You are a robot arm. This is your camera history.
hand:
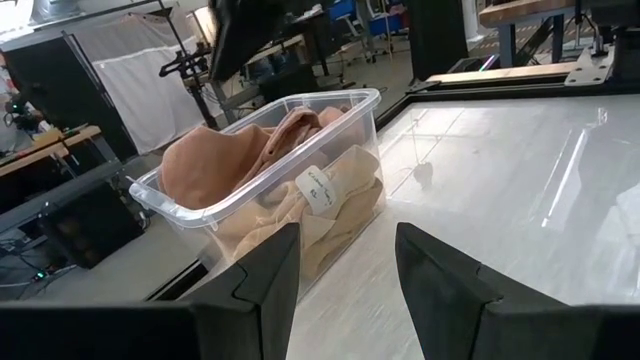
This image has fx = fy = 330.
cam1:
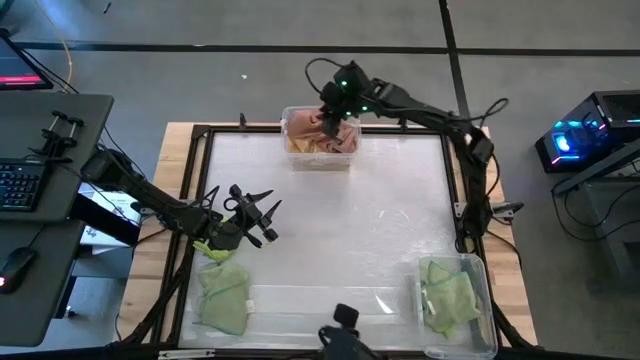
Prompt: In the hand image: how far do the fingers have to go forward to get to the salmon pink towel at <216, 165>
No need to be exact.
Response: 0.22 meters

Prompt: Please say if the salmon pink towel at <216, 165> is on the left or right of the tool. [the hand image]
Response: left

